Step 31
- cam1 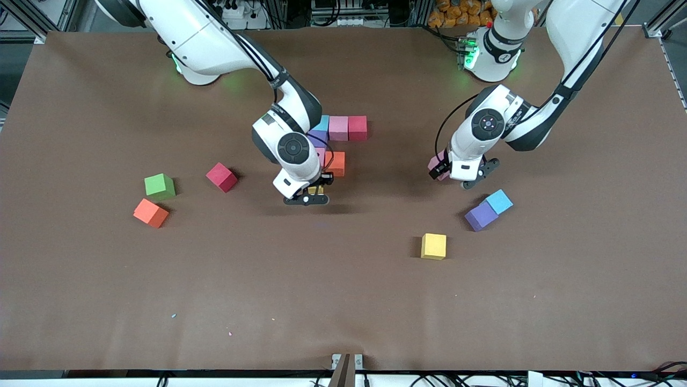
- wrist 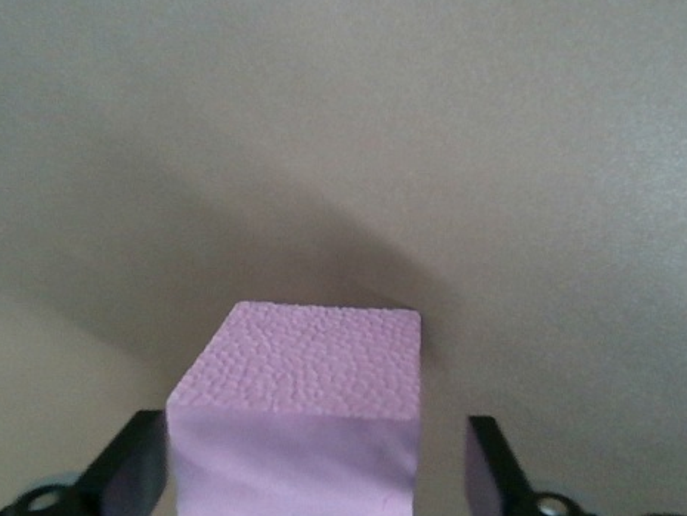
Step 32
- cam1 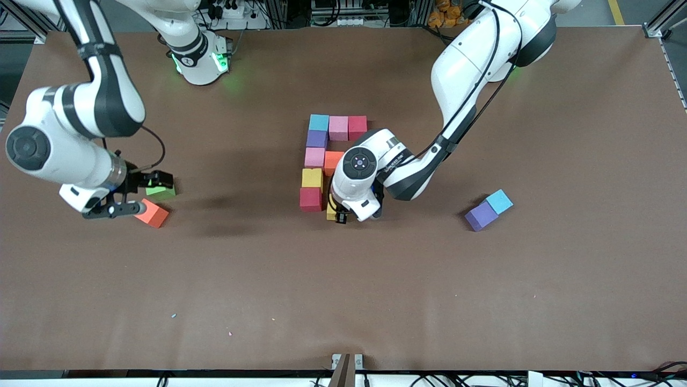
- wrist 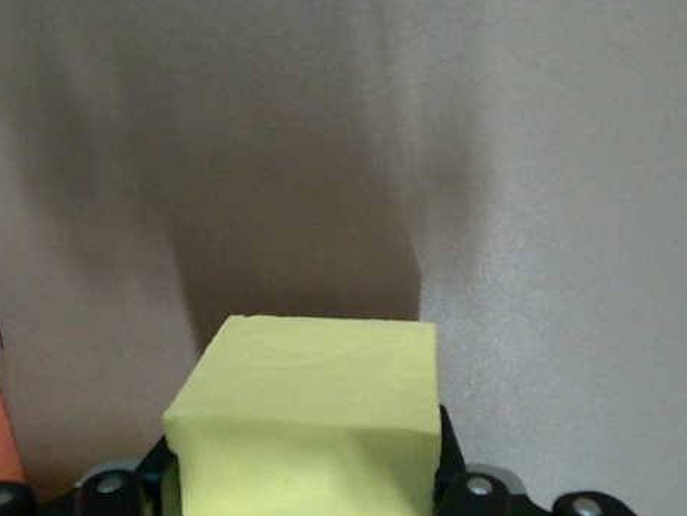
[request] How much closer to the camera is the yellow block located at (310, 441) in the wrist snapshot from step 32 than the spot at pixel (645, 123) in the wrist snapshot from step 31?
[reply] 3.7 cm
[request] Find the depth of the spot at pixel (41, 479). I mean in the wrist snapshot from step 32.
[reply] 22.0 cm
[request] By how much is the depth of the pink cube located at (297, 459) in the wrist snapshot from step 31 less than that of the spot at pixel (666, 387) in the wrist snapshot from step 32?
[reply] 5.8 cm
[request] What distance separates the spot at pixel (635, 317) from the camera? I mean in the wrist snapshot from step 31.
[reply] 17.5 cm
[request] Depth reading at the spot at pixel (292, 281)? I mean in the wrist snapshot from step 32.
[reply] 18.7 cm
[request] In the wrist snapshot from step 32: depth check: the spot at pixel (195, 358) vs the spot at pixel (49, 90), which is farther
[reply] The spot at pixel (195, 358)
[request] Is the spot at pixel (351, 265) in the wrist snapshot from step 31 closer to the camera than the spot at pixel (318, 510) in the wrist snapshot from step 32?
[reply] No
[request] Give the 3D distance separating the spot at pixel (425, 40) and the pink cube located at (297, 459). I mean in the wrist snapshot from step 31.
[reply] 11.5 cm
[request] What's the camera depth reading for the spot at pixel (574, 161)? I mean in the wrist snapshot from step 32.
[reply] 17.0 cm
